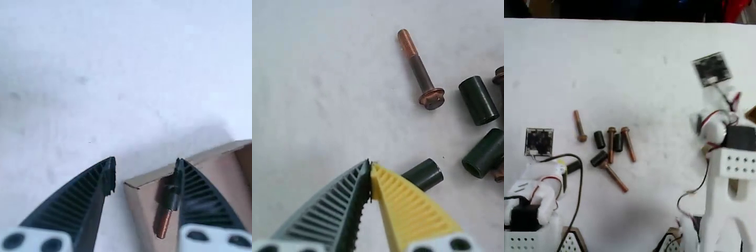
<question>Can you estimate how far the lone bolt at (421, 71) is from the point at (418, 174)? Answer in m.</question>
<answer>roughly 0.079 metres</answer>
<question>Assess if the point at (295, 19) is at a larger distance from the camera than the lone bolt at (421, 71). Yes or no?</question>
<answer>yes</answer>
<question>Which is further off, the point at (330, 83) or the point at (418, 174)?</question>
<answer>the point at (330, 83)</answer>
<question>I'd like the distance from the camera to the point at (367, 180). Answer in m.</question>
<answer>roughly 0.123 metres</answer>
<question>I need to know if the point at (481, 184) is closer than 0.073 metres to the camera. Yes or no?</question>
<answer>no</answer>
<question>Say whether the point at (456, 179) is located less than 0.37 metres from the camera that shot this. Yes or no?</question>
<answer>yes</answer>
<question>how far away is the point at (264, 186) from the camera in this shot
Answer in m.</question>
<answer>roughly 0.177 metres</answer>
